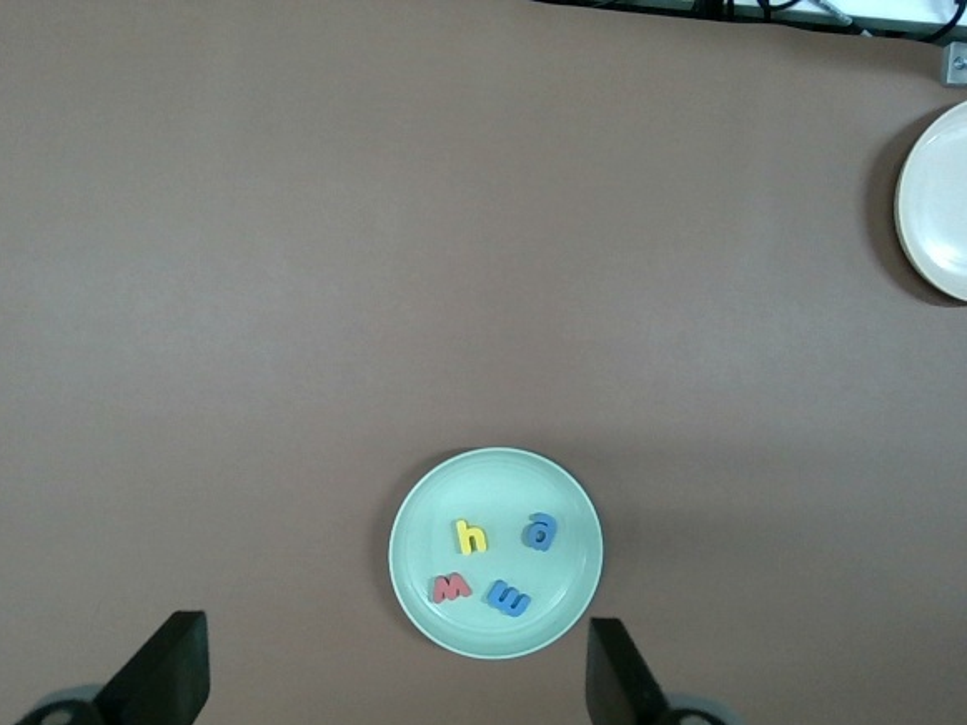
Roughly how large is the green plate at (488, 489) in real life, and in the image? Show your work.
Physical span ≈ 19.8 cm
Edges: (390, 552), (601, 552)
Span in the image = 601 - 390 = 211 px
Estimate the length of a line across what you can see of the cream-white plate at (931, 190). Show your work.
Physical span ≈ 14.9 cm
Edges: (931, 125), (931, 281)
Span in the image = 281 - 125 = 156 px
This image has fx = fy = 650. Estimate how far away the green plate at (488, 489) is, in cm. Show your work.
Depth = focal length × physical span / span in the image = 650 × 19.8 / 211 = 61.0 cm
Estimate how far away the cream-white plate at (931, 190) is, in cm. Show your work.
Depth = focal length × physical span / span in the image = 650 × 14.9 / 156 = 62.1 cm
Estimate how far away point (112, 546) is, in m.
0.594
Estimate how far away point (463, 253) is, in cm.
60.7
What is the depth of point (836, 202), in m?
0.633
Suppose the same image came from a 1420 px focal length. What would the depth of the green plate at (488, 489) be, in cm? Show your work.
Depth = focal length × physical span / span in the image = 1420 × 19.8 / 211 = 133.3 cm
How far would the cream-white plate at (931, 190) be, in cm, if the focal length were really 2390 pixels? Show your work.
Depth = focal length × physical span / span in the image = 2390 × 14.9 / 156 = 228.3 cm
